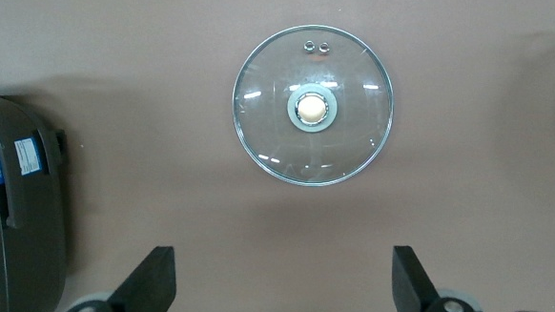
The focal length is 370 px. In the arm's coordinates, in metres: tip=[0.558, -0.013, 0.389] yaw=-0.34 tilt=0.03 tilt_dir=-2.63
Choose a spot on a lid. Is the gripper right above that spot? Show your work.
Lid: at (315, 103)
Where the gripper would land: (307, 130)
Gap right in the image: about 0.012 m
Gap up in the image: about 0.038 m
Image right, in the arm's axes = (cos(yaw), sin(yaw)) = (cos(-0.34), sin(-0.34)) = (0.943, -0.333)
Image up, in the arm's axes = (-sin(yaw), cos(yaw)) = (0.333, 0.943)
Move = gap right * image right + gap up * image up = 0.012 * (0.943, -0.333) + 0.038 * (0.333, 0.943) = (0.024, 0.032) m
Target = tip + move = (0.558, -0.013) + (0.024, 0.032) = (0.582, 0.019) m
Distance to move = sqrt(0.024^2 + 0.032^2) = 0.040 m
Lined up (within 0.02 m)? 0.040 >= 0.02, so no
